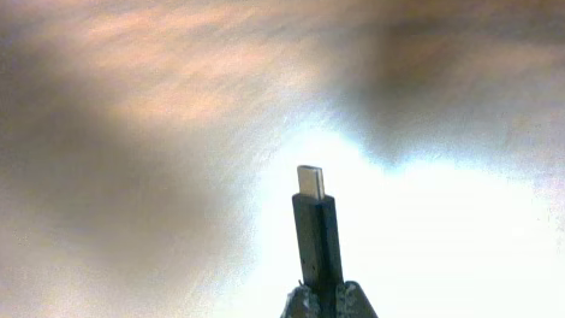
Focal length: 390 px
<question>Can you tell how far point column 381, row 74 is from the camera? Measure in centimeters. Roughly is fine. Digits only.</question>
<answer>13</answer>
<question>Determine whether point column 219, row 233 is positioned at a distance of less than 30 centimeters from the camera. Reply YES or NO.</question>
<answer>YES</answer>
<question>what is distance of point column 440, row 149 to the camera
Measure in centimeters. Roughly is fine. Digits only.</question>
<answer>13</answer>
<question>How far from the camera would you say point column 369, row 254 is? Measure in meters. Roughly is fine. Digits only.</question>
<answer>0.15</answer>
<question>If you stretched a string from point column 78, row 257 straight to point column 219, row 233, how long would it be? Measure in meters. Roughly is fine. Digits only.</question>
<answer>0.09</answer>
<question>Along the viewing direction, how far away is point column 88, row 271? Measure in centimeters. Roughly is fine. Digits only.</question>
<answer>22</answer>
